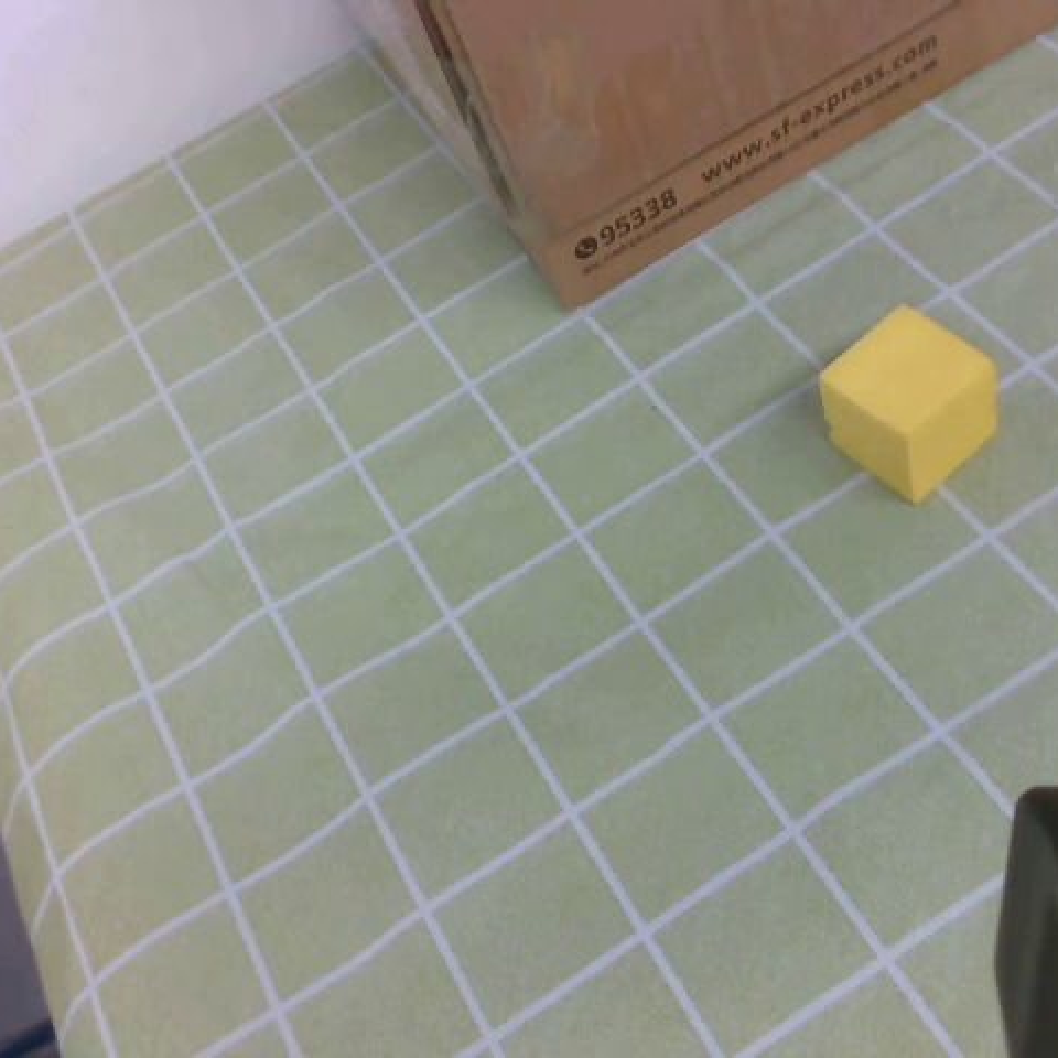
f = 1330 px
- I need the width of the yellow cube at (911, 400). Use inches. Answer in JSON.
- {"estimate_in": 2.0}
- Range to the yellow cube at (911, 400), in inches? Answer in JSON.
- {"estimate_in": 14.9}
